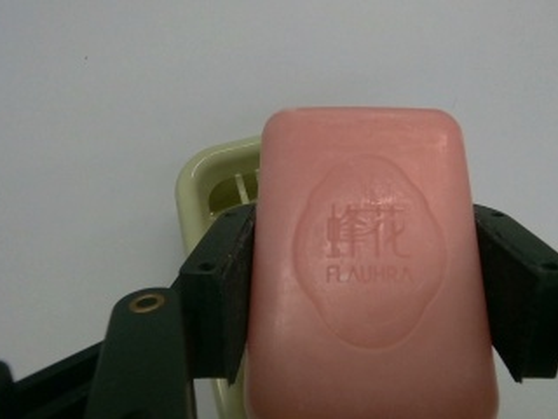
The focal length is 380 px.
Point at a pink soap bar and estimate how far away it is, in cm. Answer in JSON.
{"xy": [368, 341], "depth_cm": 7.0}
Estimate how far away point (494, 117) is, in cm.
21.2
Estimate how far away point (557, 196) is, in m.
0.190
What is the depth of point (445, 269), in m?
0.076
